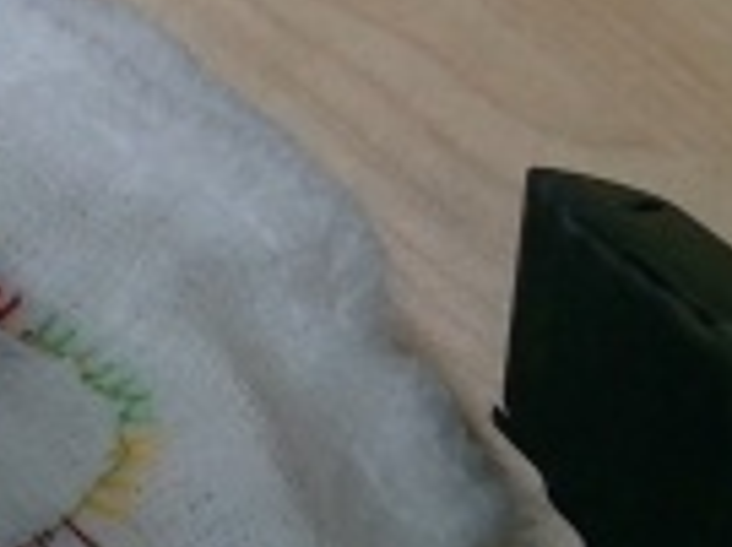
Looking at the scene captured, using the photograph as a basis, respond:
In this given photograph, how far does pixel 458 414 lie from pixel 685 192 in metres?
0.046

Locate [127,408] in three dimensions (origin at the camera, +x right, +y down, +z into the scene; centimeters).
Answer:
(-1.9, 1.1, 9.2)

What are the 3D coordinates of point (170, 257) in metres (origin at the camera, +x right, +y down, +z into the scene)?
(-0.016, -0.001, 0.097)

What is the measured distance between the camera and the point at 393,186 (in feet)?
0.414

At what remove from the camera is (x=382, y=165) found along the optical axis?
127mm

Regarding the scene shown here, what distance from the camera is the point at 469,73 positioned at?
0.133 meters

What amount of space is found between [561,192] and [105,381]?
38 mm

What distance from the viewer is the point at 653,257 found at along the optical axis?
0.083m

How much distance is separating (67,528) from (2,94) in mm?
38

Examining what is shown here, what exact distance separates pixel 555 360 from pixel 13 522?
4.2 cm

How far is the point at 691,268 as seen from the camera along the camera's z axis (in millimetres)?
82

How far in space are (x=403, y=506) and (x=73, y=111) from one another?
4.2 centimetres

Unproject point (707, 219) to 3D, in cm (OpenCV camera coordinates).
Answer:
(3.4, -0.6, 13.3)

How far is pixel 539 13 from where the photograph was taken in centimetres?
13.7

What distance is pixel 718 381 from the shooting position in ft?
0.243

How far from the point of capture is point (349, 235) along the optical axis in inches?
4.02

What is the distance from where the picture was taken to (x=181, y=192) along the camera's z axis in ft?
0.323
